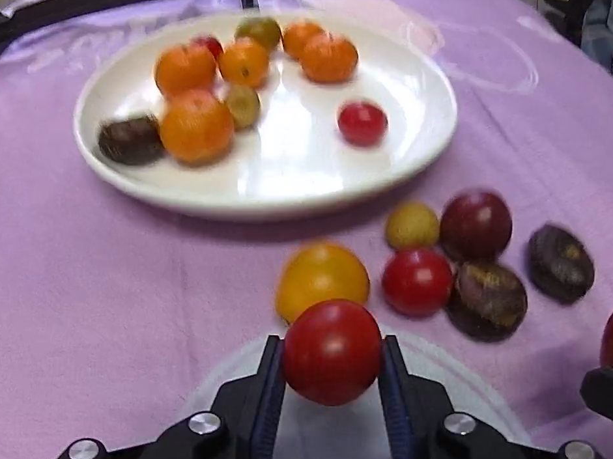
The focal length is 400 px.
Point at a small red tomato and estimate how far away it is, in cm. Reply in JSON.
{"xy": [330, 350], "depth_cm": 10.5}
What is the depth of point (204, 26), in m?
0.30
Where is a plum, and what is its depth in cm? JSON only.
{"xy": [475, 224], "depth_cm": 18.5}
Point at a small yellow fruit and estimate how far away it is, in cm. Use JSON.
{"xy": [411, 224], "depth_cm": 19.6}
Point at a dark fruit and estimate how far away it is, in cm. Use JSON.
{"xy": [129, 139], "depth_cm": 19.8}
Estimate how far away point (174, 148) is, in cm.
20.2
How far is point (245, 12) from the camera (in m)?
0.31
